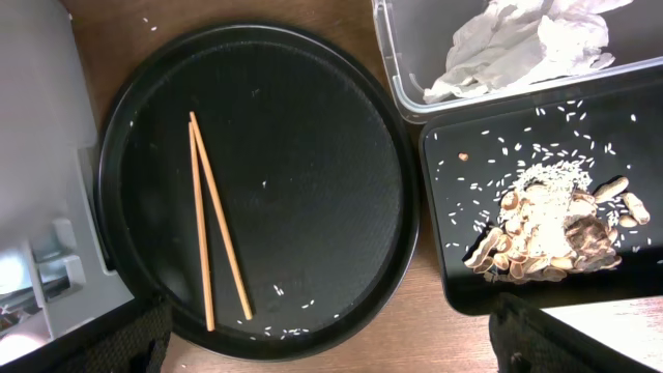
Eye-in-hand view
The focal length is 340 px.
[INFO] the chopstick @ [194, 122] distance from fingertips: 0.331 m.
